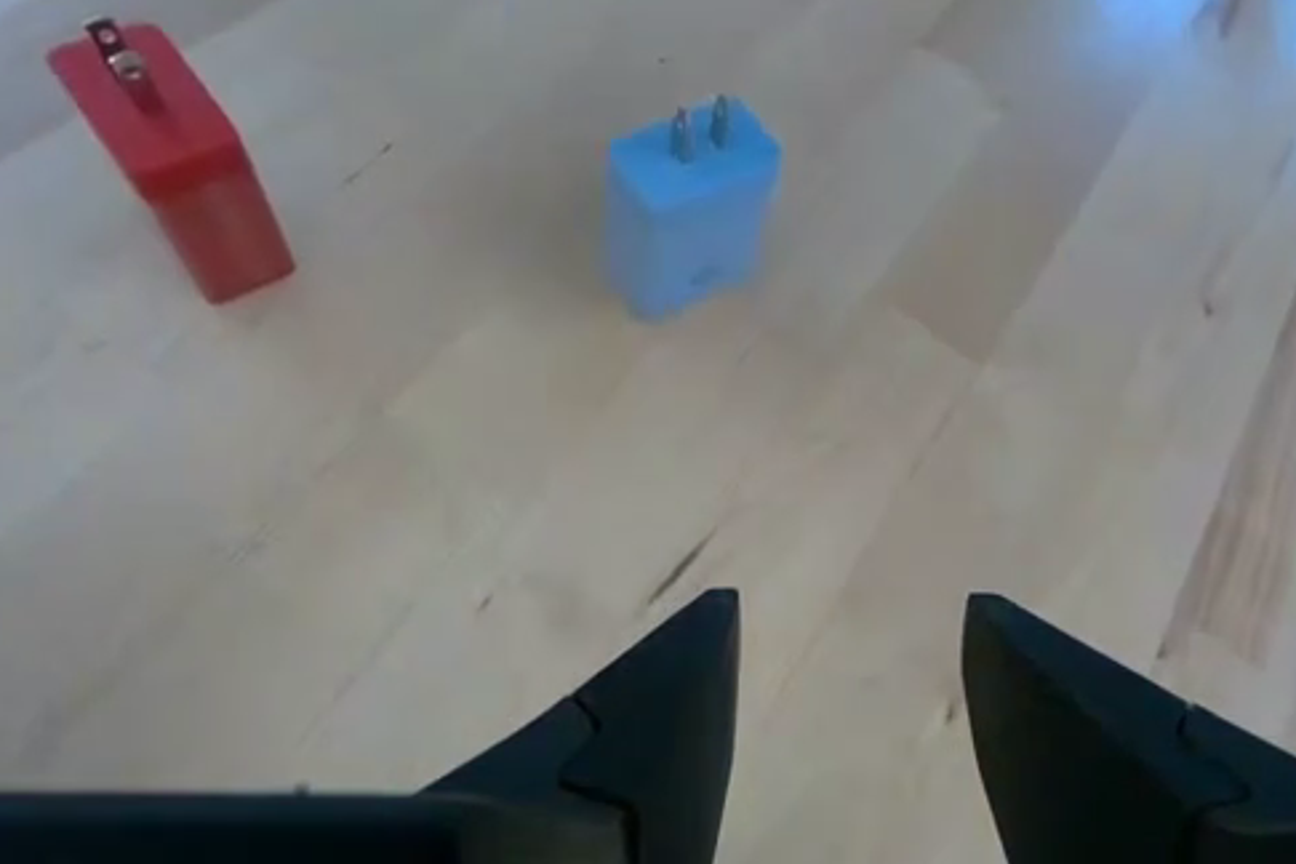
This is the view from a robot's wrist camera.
If the camera image is displayed rotated a half-turn, which side, left or right, would the light-blue plug block at (x=686, y=206) be on relative to the red plug block at (x=158, y=121)? Left.
Which side of the red plug block at (x=158, y=121), right or left from the camera's view, is farther from the light-blue plug block at (x=686, y=206) for a hand to reach in? Left.
